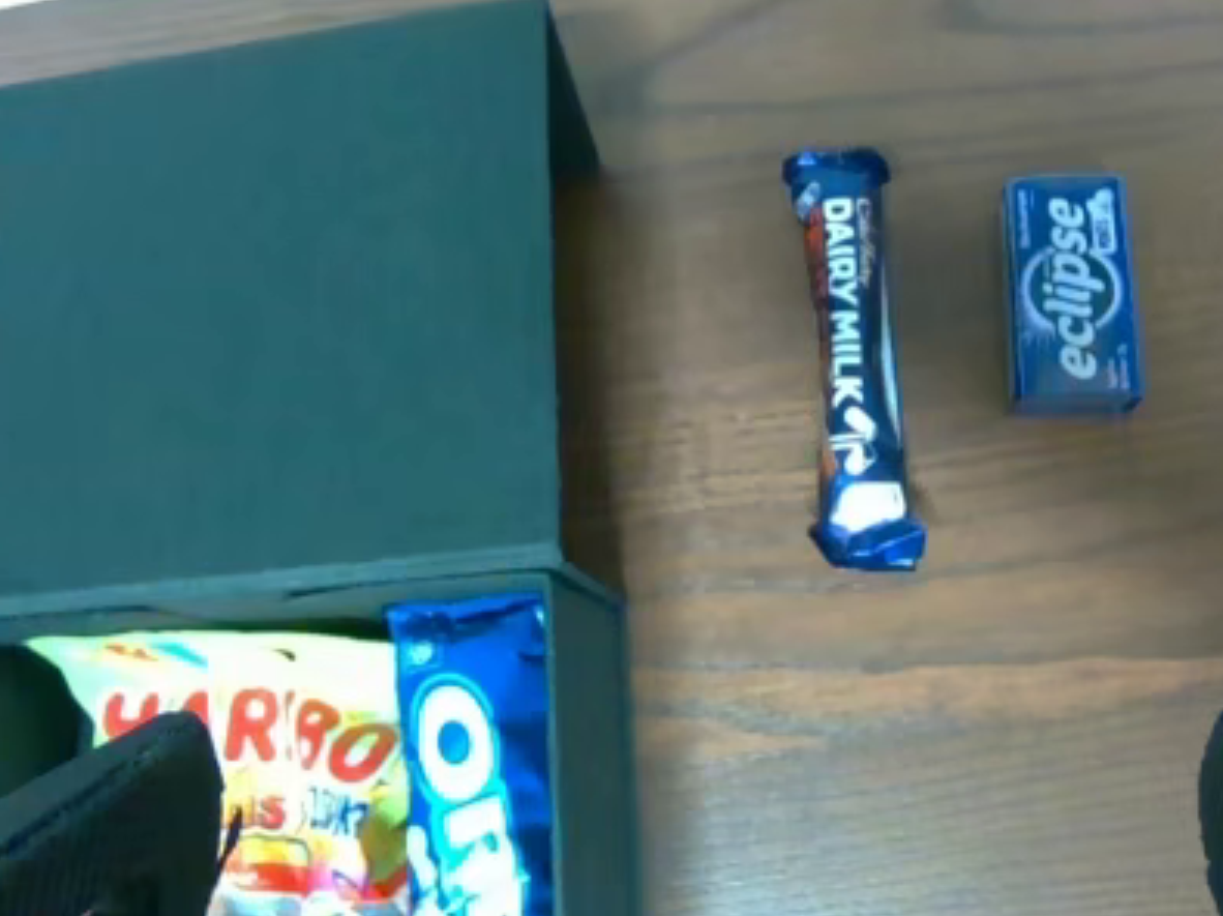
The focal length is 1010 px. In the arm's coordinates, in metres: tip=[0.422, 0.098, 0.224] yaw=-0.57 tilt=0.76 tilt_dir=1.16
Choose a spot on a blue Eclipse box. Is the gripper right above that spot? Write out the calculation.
Blue Eclipse box: at (1072, 318)
Spot straight below the gripper: (813, 767)
Offset right in the picture: about 0.087 m
Offset up in the picture: about 0.135 m
Picture right, in the arm's axes = (cos(yaw), sin(yaw)) = (cos(-0.57), sin(-0.57)) = (0.842, -0.540)
Picture up, in the arm's axes = (-sin(yaw), cos(yaw)) = (0.540, 0.842)
Move = offset right * picture right + offset up * picture up = 0.087 * (0.842, -0.540) + 0.135 * (0.540, 0.842) = (0.146, 0.067) m
Goal = tip + move = (0.422, 0.098) + (0.146, 0.067) = (0.568, 0.165) m
Distance to move = sqrt(0.146^2 + 0.067^2) = 0.161 m
Lined up (within 0.02 m)? 0.161 >= 0.02, so no
